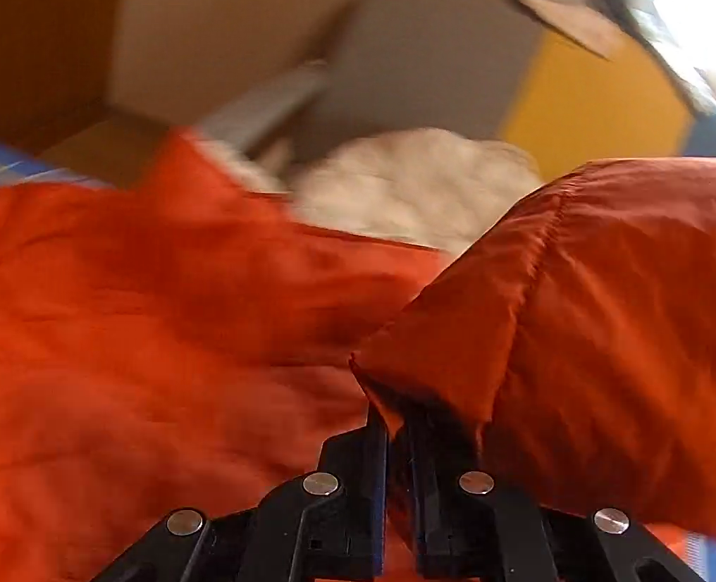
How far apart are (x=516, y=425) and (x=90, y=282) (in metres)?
0.25

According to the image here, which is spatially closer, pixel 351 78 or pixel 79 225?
pixel 79 225

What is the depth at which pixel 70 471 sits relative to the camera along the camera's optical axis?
0.15m

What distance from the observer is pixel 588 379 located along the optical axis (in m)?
0.08

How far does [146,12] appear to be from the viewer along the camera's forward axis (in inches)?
47.57

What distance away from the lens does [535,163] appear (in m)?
0.88

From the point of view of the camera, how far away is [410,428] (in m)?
0.09

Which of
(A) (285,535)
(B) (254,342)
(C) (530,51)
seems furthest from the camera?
(C) (530,51)

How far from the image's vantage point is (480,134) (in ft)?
2.87

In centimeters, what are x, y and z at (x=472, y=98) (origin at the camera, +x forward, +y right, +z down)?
(84.7, 23.9, -41.5)

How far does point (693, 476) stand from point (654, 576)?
3.3 cm

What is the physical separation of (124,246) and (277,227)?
10.1 cm

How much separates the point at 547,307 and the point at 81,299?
24.4cm

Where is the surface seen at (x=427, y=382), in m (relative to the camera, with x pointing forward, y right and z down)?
(0.095, 0.015, 0.021)

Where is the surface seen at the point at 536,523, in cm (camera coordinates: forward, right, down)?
(6.1, 2.9, 3.9)

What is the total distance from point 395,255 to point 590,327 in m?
0.21

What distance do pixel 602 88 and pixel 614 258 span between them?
0.96 meters

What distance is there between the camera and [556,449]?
3.23 inches

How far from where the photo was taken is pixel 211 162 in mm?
287

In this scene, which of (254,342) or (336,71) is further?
(336,71)

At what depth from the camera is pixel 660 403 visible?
0.07 meters

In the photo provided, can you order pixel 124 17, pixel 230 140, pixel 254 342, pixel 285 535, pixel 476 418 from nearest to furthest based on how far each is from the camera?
pixel 285 535
pixel 476 418
pixel 254 342
pixel 230 140
pixel 124 17
